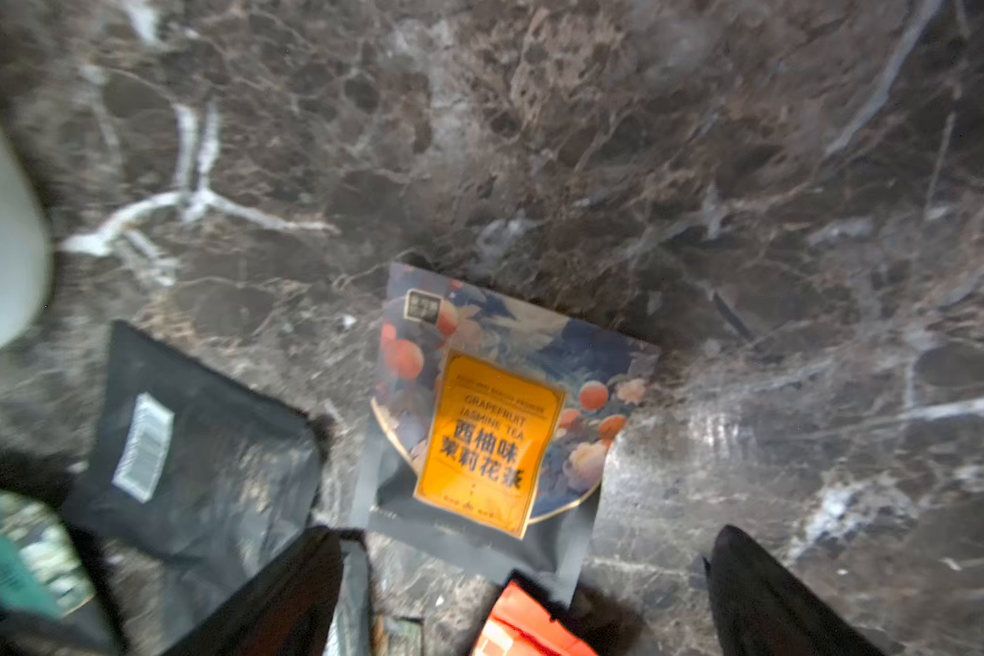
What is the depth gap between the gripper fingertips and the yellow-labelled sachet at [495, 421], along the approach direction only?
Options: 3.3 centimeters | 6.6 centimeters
3.3 centimeters
